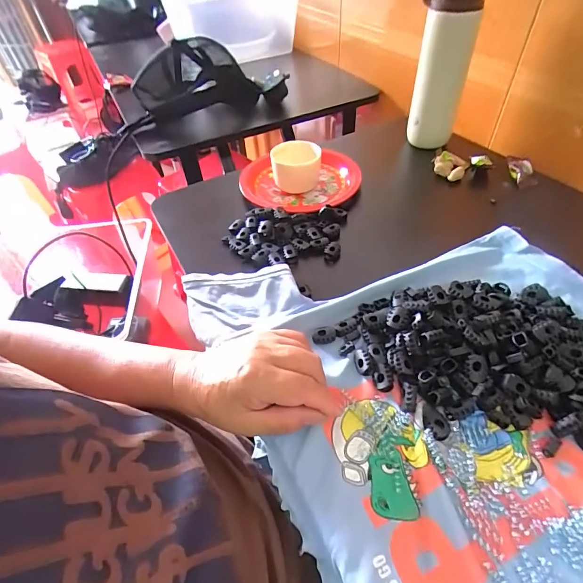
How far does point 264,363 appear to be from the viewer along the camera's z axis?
0.265 metres

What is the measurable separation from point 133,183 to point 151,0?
596 mm

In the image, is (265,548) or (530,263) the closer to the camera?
(265,548)

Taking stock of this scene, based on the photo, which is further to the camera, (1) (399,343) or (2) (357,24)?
(2) (357,24)

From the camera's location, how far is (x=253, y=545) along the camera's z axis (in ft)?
0.804

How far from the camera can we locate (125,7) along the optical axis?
4.993 feet

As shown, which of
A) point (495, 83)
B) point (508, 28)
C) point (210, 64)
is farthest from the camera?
point (210, 64)

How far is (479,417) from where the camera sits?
0.927 feet

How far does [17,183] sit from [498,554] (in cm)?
194.2

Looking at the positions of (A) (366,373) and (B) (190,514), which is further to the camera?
(A) (366,373)

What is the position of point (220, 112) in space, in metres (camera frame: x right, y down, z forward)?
(-0.145, -0.367, 0.750)

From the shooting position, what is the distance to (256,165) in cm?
55.4

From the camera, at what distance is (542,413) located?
0.281 meters

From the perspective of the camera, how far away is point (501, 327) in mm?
311

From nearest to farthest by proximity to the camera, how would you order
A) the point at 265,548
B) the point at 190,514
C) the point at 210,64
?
the point at 190,514
the point at 265,548
the point at 210,64

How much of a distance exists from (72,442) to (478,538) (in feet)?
0.806

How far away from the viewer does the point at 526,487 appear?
9.84 inches

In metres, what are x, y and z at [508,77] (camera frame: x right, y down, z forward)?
(0.318, -0.313, 0.537)

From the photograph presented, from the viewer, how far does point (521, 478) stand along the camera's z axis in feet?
0.832

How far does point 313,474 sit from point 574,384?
210 millimetres

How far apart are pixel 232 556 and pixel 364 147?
61.8 cm

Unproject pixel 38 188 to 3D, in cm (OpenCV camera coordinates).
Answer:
(-110.5, -45.0, 160.1)

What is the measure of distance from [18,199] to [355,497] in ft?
6.226
